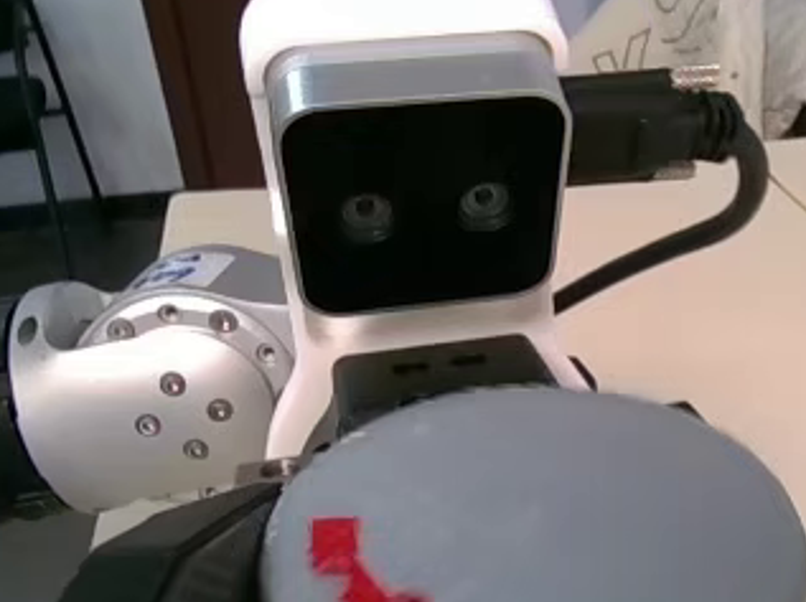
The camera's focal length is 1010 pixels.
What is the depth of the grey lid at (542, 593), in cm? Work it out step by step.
Physical size ~ 4.4 cm
Opposite edges: (263, 593), (804, 593)
Apparent size = 804 - 263 = 541 px
Depth = focal length * physical size / apparent size = 1010 * 4.4 / 541 = 8.2 cm
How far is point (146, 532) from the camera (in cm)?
7.8
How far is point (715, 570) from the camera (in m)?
0.082
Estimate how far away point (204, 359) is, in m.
0.231
